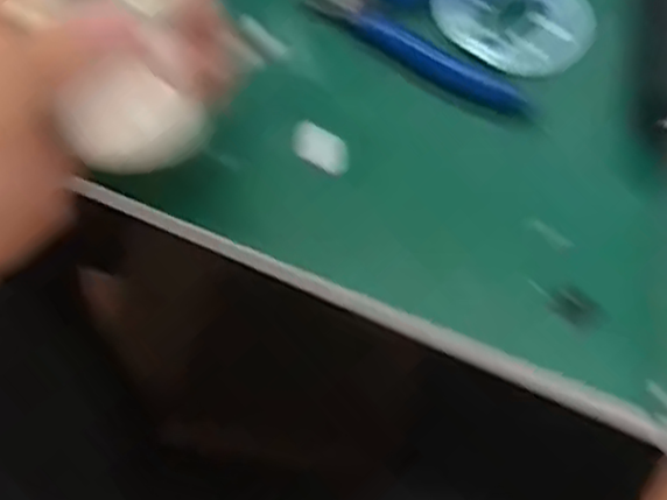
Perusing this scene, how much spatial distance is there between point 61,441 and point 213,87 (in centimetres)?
44.2

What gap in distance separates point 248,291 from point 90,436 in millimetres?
180

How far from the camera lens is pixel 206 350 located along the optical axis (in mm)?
722

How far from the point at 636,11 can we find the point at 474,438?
29.4cm

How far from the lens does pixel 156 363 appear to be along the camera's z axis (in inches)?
27.81

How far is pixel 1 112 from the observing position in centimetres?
27.5

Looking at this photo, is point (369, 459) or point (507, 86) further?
point (369, 459)

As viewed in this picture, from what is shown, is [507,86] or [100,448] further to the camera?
[100,448]

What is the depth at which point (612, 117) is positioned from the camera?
1.151 feet

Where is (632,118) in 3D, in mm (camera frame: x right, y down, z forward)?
(128, -56, 347)

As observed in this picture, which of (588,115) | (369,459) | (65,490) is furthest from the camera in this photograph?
(369,459)

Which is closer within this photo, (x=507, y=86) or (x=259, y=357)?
(x=507, y=86)

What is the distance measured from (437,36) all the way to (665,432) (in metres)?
0.198

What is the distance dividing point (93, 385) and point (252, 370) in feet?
0.447

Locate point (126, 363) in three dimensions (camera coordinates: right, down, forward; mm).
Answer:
(-176, 96, 695)

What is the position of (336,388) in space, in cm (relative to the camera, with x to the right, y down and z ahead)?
(0.3, 12.6, 73.7)

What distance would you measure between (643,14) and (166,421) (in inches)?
19.85

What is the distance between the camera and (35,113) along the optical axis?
0.279 meters

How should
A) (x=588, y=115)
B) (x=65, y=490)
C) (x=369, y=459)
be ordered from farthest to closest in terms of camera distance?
(x=369, y=459)
(x=65, y=490)
(x=588, y=115)

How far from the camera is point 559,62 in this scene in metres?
0.369

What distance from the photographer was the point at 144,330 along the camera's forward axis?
0.715 meters

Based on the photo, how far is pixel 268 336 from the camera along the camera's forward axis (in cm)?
73.5

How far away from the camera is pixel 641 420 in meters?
0.317
